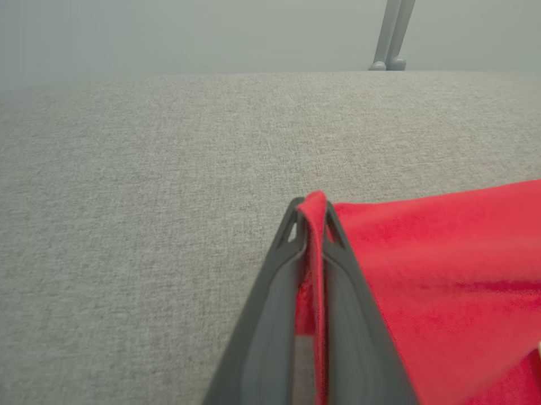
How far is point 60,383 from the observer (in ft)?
0.34

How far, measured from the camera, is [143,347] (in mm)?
110

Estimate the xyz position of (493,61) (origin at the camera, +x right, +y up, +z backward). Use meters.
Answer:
(0.526, 0.337, -0.565)

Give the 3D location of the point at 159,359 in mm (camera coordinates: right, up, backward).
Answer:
(-41, -59, -107)

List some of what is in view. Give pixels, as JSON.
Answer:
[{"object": "garment", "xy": [477, 253]}]

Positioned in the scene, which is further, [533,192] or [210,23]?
[210,23]

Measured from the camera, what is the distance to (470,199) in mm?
143

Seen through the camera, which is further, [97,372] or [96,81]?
[96,81]

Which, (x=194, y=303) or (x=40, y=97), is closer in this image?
(x=194, y=303)

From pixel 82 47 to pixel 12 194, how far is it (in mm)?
400

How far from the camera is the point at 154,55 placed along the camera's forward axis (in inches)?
18.51

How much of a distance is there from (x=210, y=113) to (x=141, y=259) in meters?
0.12

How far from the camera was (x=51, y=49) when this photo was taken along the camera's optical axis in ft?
1.44

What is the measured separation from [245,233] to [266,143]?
0.07 metres

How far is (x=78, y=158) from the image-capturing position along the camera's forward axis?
0.18 m

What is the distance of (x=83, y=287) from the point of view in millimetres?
126

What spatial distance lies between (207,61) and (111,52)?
150 mm

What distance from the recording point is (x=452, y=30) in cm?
50.4
